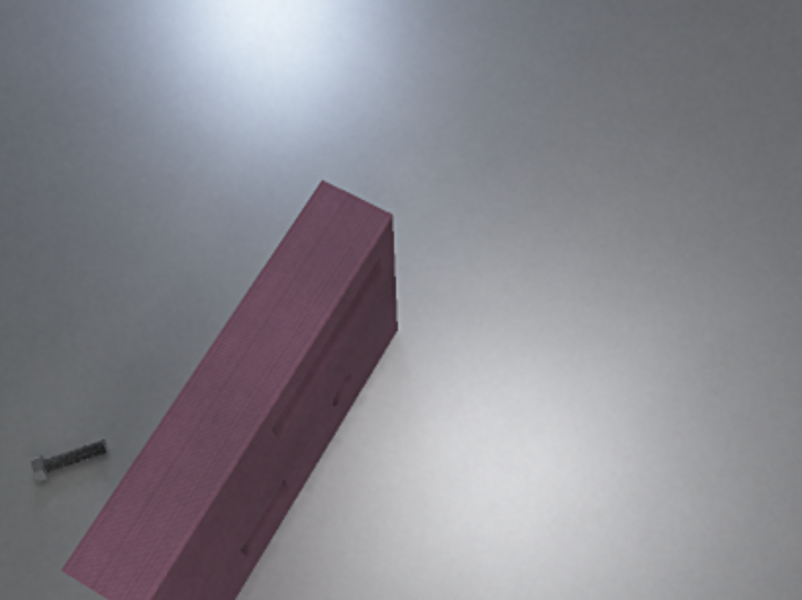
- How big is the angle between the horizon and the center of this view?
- 66°
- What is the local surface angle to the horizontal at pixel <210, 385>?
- 0°
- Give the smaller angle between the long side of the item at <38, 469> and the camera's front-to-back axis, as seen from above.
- 72°
